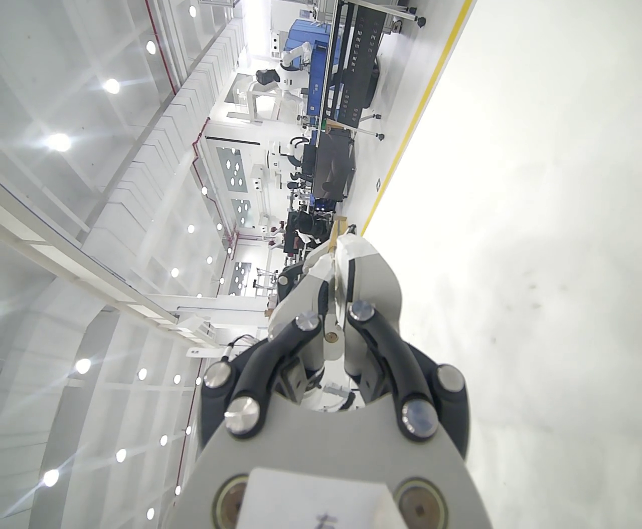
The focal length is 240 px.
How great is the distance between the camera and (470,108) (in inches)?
12.72

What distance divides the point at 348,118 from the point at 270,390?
3.19 metres

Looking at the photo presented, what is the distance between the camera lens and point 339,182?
450.0cm

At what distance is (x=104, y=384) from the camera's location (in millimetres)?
3156

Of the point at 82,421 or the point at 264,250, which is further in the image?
the point at 264,250

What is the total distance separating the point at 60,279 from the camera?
8.168 ft

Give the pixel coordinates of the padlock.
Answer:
(340, 220)

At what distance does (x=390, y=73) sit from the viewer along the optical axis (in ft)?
9.04

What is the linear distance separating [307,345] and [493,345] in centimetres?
27.1

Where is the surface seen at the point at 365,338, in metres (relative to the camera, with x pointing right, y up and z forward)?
(0.016, -0.032, 0.087)

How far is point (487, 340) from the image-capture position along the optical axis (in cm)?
26.7

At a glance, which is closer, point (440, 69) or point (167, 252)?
point (440, 69)

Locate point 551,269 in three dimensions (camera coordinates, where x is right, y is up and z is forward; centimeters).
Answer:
(20.4, -1.8, 20.4)

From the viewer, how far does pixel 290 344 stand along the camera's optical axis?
0.275ft

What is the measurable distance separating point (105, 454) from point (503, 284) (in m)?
5.31

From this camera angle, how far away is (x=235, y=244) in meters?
6.42

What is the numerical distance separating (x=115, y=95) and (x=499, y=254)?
4674 millimetres

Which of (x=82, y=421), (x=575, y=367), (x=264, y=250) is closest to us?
(x=575, y=367)
